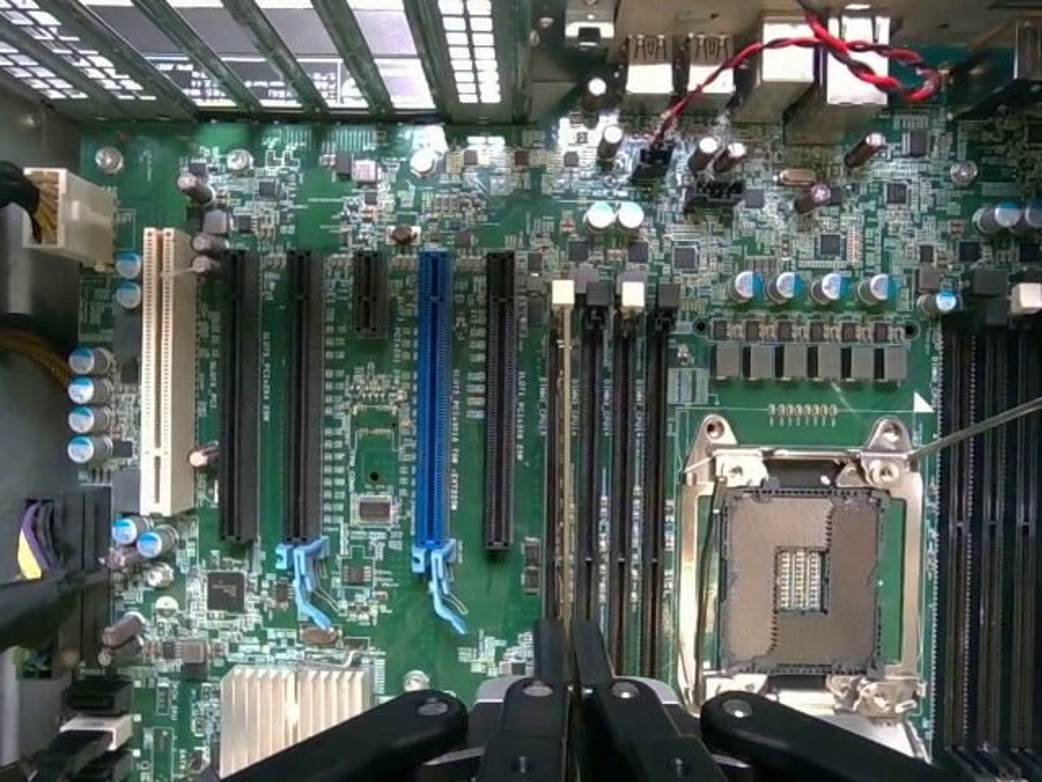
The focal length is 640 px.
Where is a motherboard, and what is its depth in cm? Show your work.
Location: (429, 390)
Opposite edges: (72, 456), (960, 425)
Size in the image = sqrt((960 - 72)**2 + (456 - 425)**2) = 889 px
Real size ~ 27.8 cm
Distance = focal length * real size / size in the image = 640 * 27.8 / 889 = 20.0 cm
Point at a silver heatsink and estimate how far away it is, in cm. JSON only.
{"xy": [272, 707], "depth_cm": 19.8}
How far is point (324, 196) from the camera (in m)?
0.205
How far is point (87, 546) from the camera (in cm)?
19.2
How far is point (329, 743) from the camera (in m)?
0.083
